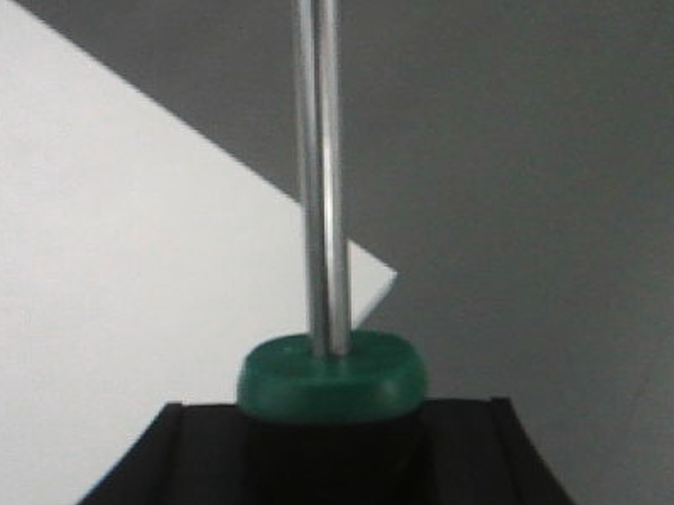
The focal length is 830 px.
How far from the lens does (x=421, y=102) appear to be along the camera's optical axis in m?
1.653

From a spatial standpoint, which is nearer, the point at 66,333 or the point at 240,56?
the point at 66,333

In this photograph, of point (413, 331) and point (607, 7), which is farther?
point (607, 7)

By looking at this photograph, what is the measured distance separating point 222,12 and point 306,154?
1690 mm

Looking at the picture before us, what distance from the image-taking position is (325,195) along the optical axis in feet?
0.332

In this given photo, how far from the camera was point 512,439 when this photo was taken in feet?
0.314

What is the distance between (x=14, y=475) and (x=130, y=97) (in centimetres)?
27.8

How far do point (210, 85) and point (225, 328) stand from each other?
1.167 m

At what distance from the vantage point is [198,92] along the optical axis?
1.579 metres

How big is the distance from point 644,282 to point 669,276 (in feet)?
0.180

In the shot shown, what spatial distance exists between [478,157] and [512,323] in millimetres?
357

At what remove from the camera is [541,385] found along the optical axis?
1370 millimetres

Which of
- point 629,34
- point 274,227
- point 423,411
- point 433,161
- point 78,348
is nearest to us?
point 423,411

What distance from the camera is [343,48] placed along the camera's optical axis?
1713 mm

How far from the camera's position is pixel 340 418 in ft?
0.295

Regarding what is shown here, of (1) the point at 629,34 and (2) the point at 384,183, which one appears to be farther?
(1) the point at 629,34

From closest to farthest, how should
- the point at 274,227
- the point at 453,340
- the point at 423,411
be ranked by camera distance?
the point at 423,411 < the point at 274,227 < the point at 453,340

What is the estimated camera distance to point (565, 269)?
1.480 meters

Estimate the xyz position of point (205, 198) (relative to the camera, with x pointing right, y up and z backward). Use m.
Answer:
(-0.087, 0.036, -0.550)

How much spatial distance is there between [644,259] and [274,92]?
756 mm

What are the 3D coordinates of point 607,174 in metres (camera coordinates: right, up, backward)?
(0.523, 0.150, -1.619)

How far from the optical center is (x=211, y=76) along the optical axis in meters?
1.603

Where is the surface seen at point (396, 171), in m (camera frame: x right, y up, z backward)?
(0.110, 0.150, -1.546)
